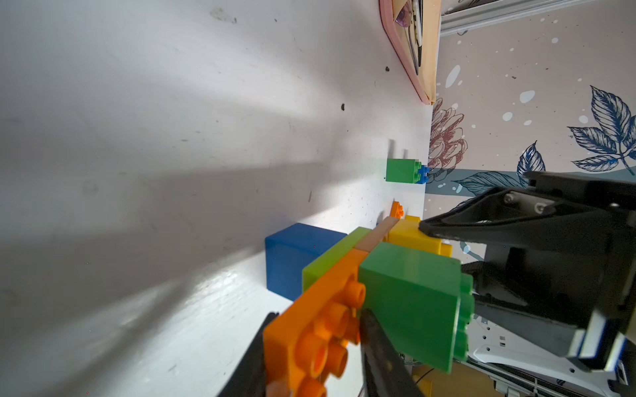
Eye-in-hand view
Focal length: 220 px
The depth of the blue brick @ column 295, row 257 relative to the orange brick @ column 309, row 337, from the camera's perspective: farther.
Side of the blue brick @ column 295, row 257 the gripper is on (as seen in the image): right
